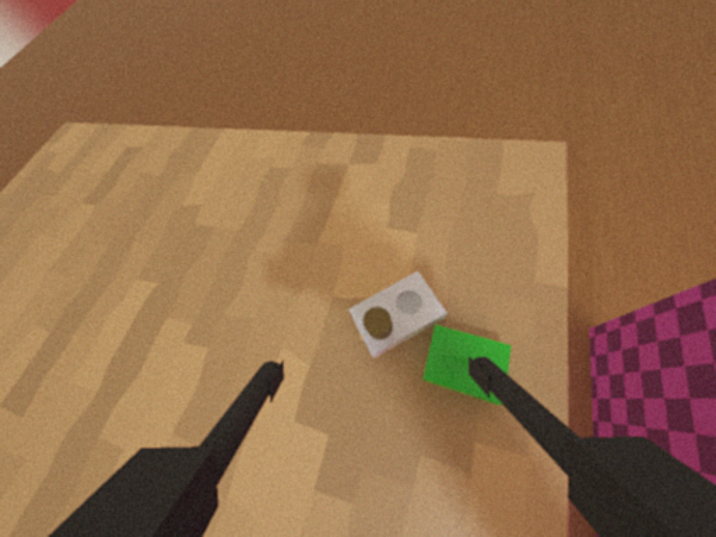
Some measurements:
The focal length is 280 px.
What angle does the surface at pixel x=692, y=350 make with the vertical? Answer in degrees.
0°
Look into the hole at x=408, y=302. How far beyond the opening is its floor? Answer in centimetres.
1.0 centimeters
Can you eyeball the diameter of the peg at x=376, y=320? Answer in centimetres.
2.5 centimeters
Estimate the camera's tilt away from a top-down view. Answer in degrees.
27°
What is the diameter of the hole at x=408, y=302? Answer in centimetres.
2.5 centimeters
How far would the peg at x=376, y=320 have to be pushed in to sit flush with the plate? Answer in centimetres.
2.4 centimeters
